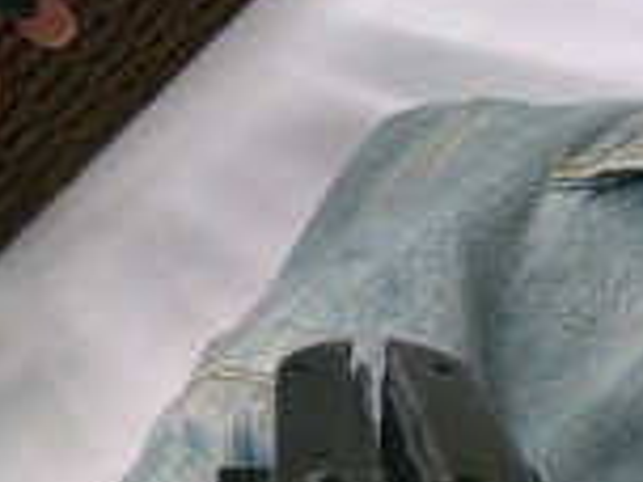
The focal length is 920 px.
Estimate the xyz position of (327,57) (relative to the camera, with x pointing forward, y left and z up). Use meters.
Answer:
(0.380, -0.002, 0.073)

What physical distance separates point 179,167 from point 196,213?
0.127 feet

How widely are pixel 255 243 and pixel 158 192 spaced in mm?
77

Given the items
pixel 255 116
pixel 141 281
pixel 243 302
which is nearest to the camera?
pixel 243 302

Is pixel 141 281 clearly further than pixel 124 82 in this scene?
No

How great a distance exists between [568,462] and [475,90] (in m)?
0.187

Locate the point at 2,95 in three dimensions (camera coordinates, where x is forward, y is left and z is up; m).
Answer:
(0.404, 0.140, 0.063)

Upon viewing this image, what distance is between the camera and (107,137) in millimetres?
436

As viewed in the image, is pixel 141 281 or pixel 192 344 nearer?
pixel 192 344

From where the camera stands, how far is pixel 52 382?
0.335m

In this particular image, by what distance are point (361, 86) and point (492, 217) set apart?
6.99 inches

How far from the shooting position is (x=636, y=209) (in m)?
0.170

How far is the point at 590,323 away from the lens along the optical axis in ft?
0.535

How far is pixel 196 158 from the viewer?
0.384 m

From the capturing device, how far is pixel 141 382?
0.306 meters

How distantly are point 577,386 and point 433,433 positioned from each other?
0.252 ft

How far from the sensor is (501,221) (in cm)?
18.1

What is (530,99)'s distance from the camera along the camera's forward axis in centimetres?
29.3

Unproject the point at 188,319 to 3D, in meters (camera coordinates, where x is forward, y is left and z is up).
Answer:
(0.315, 0.046, -0.027)

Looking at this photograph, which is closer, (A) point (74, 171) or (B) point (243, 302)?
(B) point (243, 302)

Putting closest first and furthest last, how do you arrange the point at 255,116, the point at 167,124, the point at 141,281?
the point at 141,281, the point at 255,116, the point at 167,124

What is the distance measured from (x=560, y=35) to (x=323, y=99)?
9.3 cm

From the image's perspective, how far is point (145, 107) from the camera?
44.2cm
